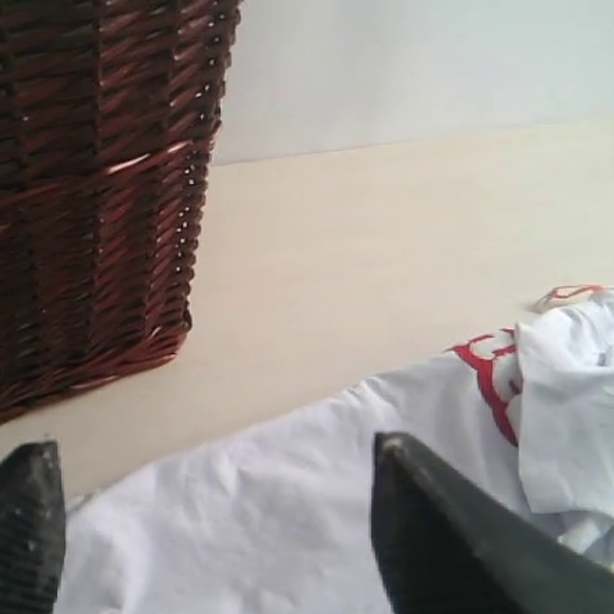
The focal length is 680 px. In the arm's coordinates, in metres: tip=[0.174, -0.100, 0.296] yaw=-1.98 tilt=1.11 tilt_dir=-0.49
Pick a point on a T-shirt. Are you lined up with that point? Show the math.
T-shirt: at (251, 544)
Where the gripper would land if lowered vertically: below the picture
Gap right in the picture ~ 0.081 m
Gap up in the picture ~ 0.131 m
Picture right, in the arm's axes = (cos(yaw), sin(yaw)) = (cos(-1.98), sin(-1.98)) = (-0.398, -0.917)
Picture up, in the arm's axes = (-sin(yaw), cos(yaw)) = (0.917, -0.398)
Move = gap right * picture right + gap up * picture up = 0.081 * (-0.398, -0.917) + 0.131 * (0.917, -0.398) = (0.088, -0.126) m
Target = tip + move = (0.174, -0.100) + (0.088, -0.126) = (0.262, -0.226) m
Distance to move = sqrt(0.088**2 + (-0.126)**2) = 0.154 m
Lined up (within 0.02 m)? 0.154 >= 0.02, so no
